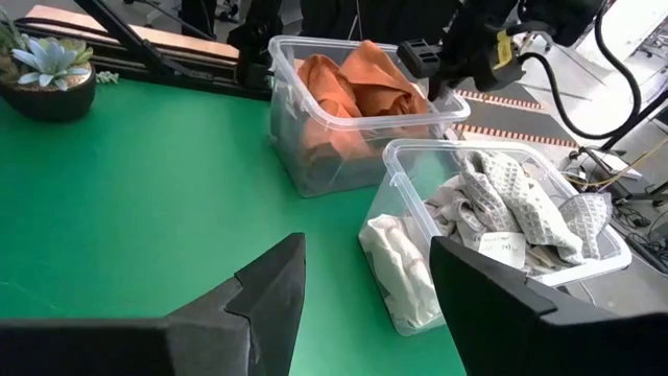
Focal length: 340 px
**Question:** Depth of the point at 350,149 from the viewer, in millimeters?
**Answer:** Maybe 375 mm.

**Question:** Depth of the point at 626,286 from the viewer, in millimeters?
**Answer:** Maybe 1896 mm.

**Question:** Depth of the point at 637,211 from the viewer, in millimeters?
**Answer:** Maybe 2497 mm.

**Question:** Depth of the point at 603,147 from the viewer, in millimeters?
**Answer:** Maybe 2801 mm.

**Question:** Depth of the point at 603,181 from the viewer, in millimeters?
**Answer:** Maybe 2479 mm.

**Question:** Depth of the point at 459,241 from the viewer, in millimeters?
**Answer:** Maybe 279 mm.

